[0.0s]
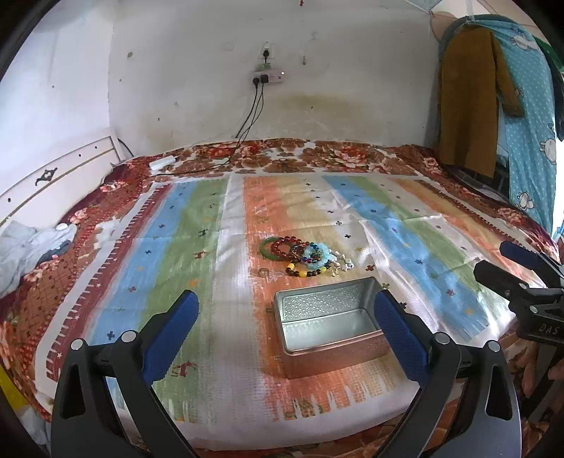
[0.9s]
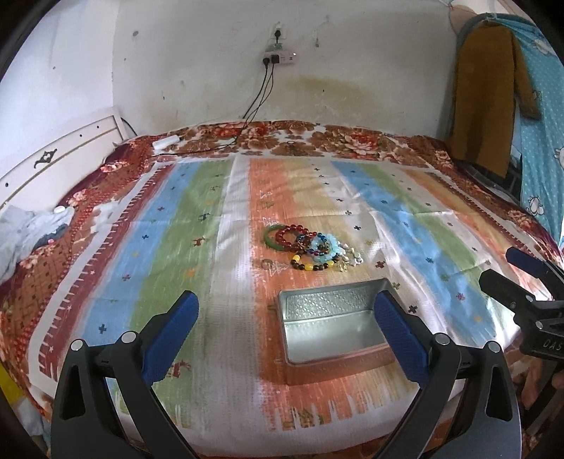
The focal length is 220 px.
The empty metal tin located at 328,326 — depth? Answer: The empty metal tin located at 328,326 sits about 26.7 cm away.
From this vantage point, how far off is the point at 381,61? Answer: Looks like 85.3 cm.
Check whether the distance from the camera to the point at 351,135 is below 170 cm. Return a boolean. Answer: True
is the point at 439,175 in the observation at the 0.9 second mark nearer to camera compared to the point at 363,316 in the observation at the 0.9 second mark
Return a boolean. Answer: False
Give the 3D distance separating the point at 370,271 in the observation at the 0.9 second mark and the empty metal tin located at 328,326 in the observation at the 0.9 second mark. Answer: 14.6 cm
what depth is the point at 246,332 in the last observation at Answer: Looks like 25.6 cm.
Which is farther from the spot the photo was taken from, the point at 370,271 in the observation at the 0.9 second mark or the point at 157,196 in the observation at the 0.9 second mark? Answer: Looks like the point at 157,196 in the observation at the 0.9 second mark.
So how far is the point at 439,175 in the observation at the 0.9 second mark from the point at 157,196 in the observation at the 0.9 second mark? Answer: Close to 123.4 cm.
